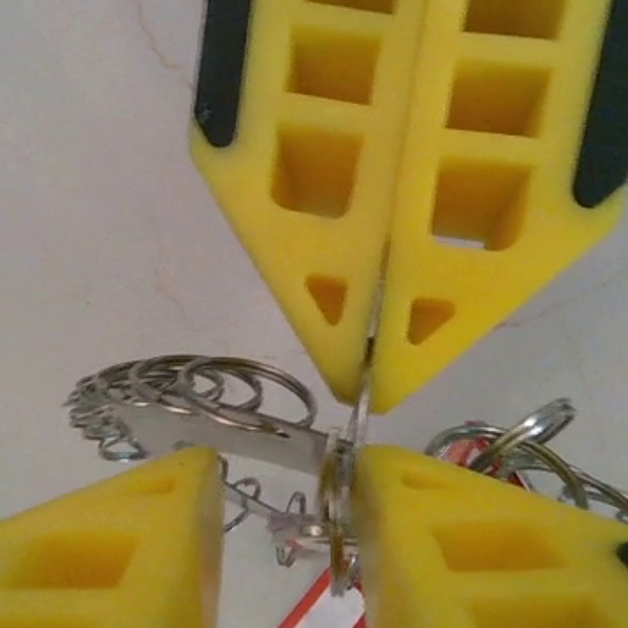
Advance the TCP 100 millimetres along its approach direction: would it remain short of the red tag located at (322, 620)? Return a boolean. False
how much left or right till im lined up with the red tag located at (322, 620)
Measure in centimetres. right by 1.4
